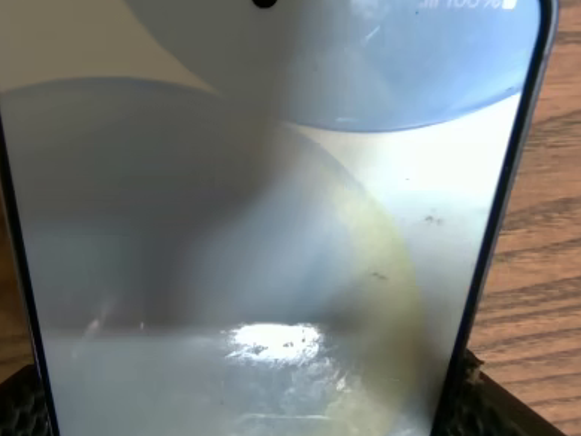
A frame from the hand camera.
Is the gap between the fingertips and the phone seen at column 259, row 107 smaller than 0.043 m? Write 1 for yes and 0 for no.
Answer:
0
